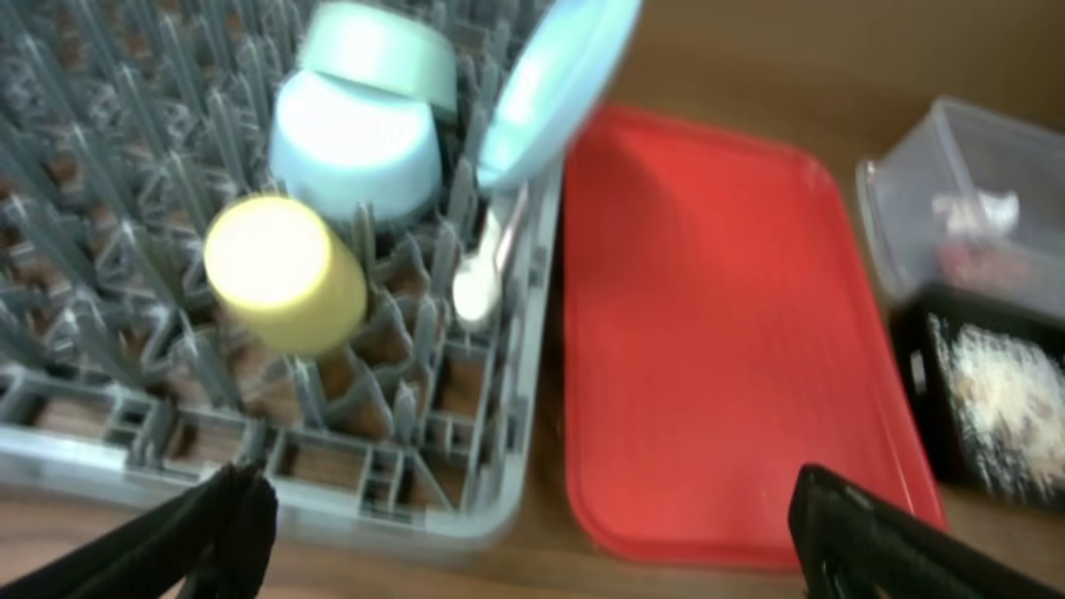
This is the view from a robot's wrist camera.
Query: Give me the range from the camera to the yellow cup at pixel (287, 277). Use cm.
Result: 25.1 centimetres.
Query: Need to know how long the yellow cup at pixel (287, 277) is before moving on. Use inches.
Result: 3.6 inches.
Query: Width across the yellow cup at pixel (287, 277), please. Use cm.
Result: 6.1 centimetres.
